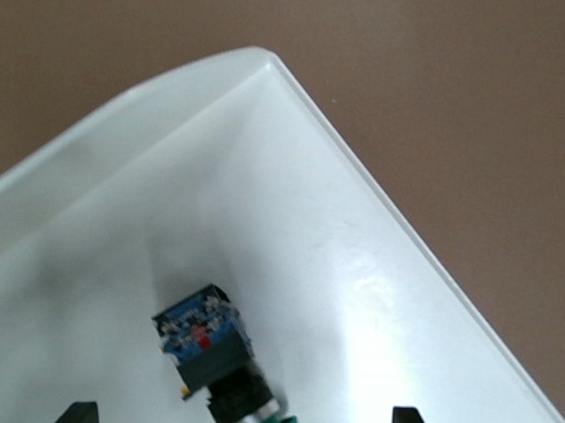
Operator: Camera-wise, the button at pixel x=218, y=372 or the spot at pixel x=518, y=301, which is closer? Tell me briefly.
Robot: Closer: the button at pixel x=218, y=372
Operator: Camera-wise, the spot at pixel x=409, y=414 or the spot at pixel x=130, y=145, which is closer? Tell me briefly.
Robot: Closer: the spot at pixel x=409, y=414
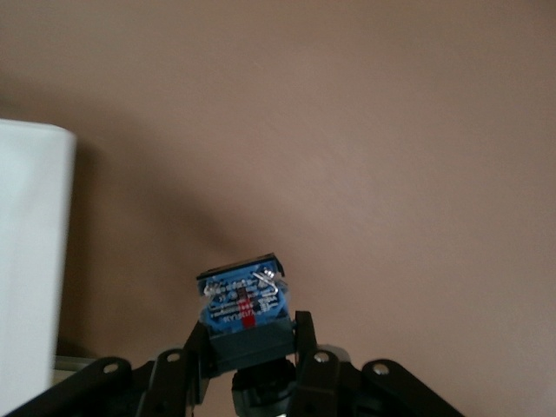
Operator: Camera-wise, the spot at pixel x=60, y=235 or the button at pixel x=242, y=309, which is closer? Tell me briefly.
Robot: Closer: the button at pixel x=242, y=309
